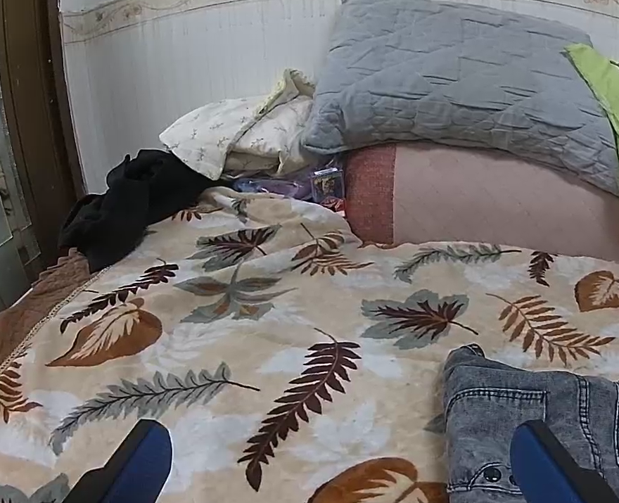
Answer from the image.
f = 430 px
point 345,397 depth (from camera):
17.0 inches
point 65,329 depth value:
21.5 inches
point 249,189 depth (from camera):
33.5 inches
